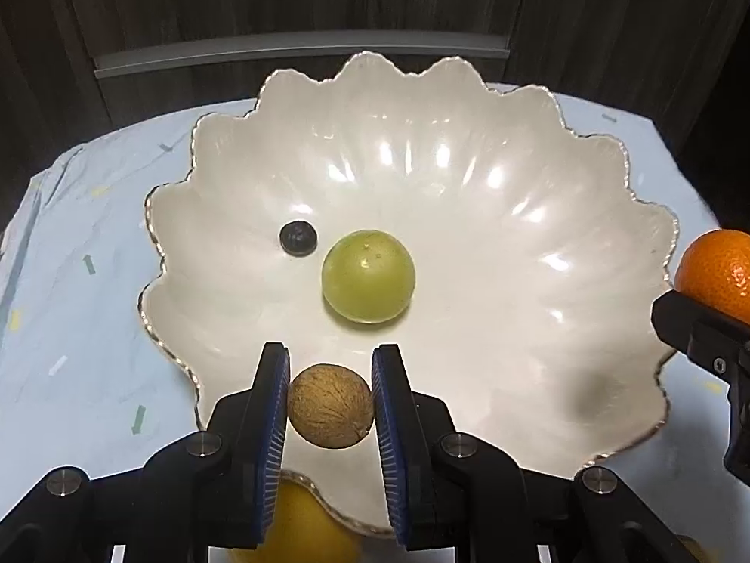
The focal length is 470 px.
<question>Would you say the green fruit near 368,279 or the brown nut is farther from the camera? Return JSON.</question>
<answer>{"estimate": "green fruit"}</answer>
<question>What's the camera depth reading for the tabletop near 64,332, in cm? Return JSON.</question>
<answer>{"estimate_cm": 24.2}</answer>
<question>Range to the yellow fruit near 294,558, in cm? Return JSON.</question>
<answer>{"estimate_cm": 14.0}</answer>
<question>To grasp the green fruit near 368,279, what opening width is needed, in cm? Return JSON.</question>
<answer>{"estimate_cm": 4.7}</answer>
